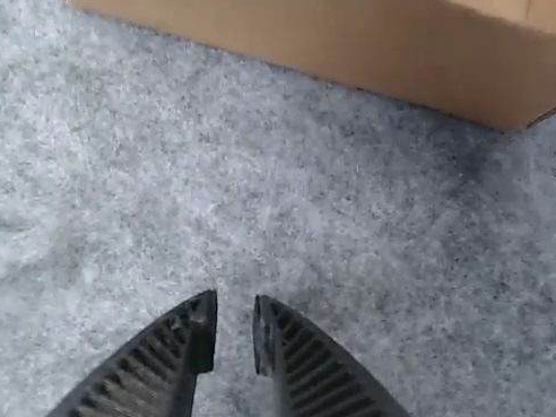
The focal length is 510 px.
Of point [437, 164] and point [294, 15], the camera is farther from point [437, 164].
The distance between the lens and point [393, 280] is 6.0 inches.
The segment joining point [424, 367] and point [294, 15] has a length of 4.1 inches.
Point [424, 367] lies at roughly 5.8 inches from the camera.
